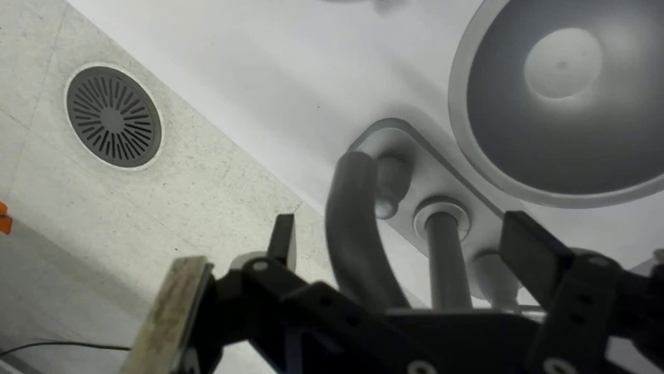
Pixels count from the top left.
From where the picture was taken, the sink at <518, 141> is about 10.2 inches away.
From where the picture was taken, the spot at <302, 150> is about 11.9 inches away.
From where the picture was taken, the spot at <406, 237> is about 11.5 inches away.
